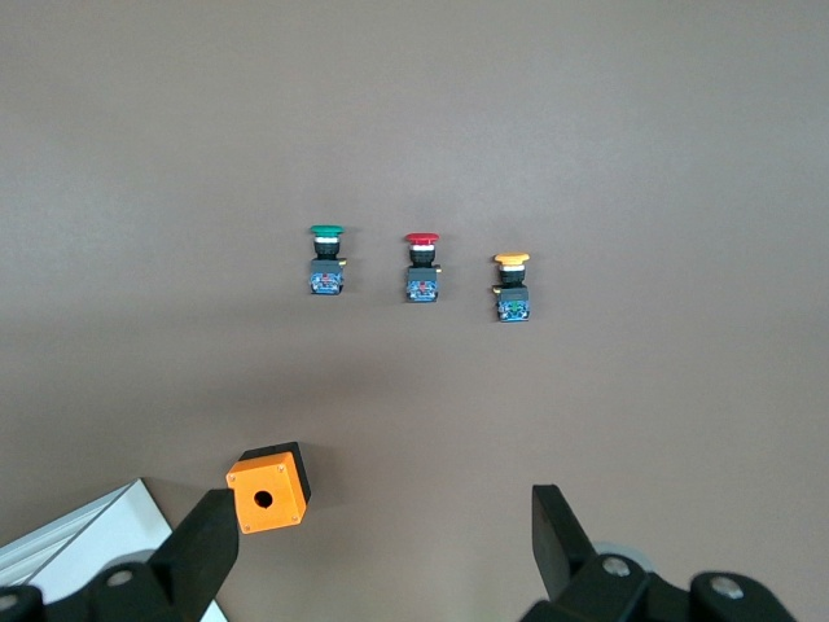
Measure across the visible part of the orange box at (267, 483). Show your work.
Physical span ≈ 9.8 cm
Opposite edges: (259, 449), (279, 528)
Span in the image = √((279 - 259)² + (528 - 449)²) = 81 px
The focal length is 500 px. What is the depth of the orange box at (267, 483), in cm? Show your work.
Depth = focal length × physical span / span in the image = 500 × 9.8 / 81 = 60.5 cm
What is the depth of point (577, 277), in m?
0.596
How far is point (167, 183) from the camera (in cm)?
57.9
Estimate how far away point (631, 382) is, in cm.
61.8
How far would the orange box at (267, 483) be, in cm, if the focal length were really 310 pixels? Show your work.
Depth = focal length × physical span / span in the image = 310 × 9.8 / 81 = 37.5 cm
